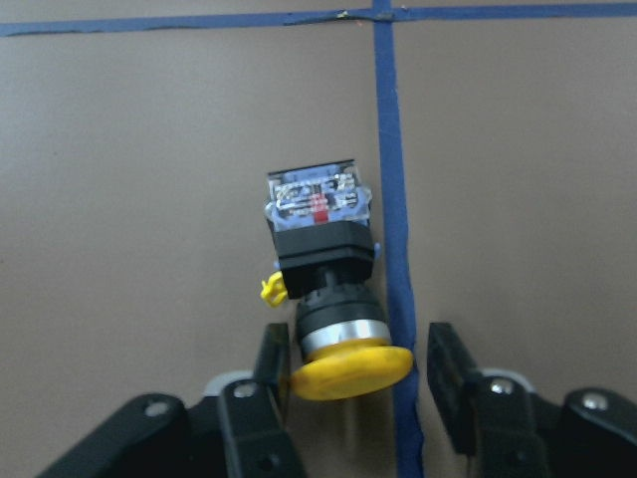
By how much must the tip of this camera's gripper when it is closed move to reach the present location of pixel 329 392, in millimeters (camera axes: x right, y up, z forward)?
(-10, -7, -24)

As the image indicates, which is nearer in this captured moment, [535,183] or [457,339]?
[457,339]

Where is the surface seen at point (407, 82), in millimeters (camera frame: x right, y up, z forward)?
(38, 73, 218)

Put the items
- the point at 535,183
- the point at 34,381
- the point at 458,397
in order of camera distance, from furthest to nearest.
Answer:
the point at 535,183 > the point at 34,381 > the point at 458,397

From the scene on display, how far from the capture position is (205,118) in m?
0.213

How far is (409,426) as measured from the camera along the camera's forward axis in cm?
15.3

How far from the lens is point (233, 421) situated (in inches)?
3.86

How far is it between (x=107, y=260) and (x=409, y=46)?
0.169 meters

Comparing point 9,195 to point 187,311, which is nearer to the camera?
point 187,311

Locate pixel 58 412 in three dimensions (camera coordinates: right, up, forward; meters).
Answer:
(-0.092, -0.060, 0.159)

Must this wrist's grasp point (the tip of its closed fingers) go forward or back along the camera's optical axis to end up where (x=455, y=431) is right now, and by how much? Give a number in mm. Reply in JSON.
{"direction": "back", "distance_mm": 32}

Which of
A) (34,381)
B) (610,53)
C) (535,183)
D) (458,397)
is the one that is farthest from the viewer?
(610,53)

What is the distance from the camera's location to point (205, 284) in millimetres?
178

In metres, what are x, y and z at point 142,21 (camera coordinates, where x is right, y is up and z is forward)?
(-0.096, 0.113, 0.243)

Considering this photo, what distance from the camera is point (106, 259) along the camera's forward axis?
184mm

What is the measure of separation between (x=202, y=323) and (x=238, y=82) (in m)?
0.117

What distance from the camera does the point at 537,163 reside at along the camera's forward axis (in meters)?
0.196

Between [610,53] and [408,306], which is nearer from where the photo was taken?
[408,306]

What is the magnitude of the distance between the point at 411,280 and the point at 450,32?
13.4cm

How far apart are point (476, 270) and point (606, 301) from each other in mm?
47

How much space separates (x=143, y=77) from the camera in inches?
8.88

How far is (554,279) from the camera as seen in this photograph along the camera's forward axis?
0.569ft

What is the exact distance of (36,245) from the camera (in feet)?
0.615

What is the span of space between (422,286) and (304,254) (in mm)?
52

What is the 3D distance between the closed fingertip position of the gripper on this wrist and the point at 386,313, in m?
0.019

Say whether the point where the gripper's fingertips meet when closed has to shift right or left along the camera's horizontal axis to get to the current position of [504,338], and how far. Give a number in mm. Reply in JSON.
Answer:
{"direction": "right", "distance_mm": 51}

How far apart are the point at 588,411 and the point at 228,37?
0.221 m
